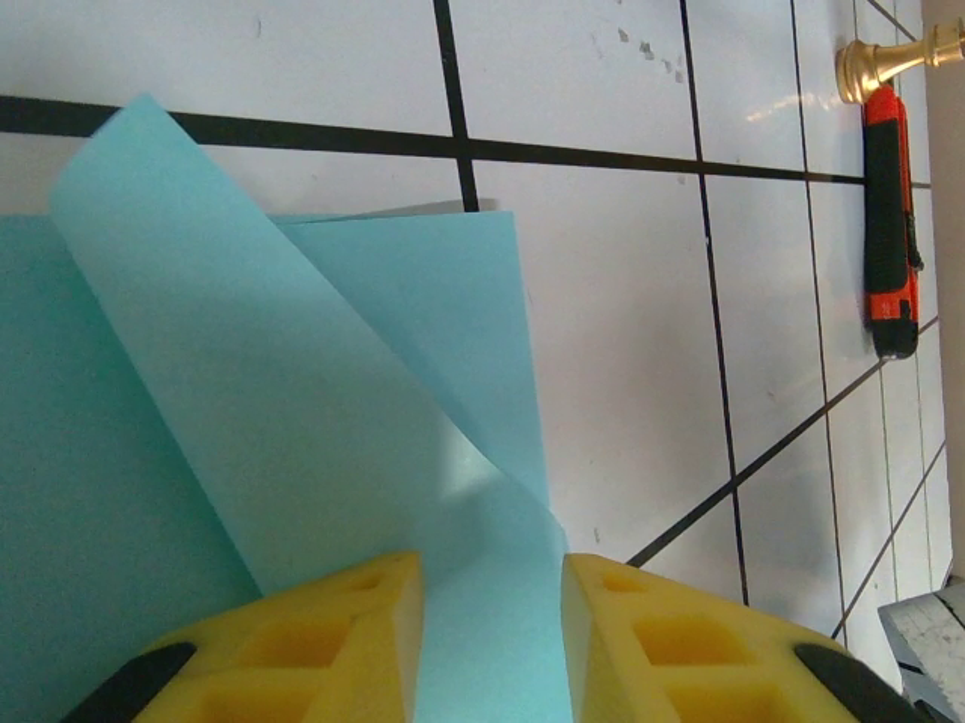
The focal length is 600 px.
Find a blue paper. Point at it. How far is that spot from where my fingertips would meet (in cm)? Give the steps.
Where the fingertips would meet: pixel (488, 581), depth ≈ 9.4 cm
Blue paper: pixel (326, 460), depth ≈ 8.5 cm
Ahead = object depth - fingertip depth = 8.5 - 9.4 = -0.9 cm
Right of the fingertips ≈ -2.3 cm
Down from the fingertips ≈ -2.1 cm
Straight-line distance = sqrt(ahead^2 + right^2 + down^2) = sqrt((-0.9)^2 + (-2.3)^2 + (-2.1)^2) = 3.2 cm
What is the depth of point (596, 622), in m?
0.070
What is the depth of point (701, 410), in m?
0.178
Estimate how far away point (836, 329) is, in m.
0.275
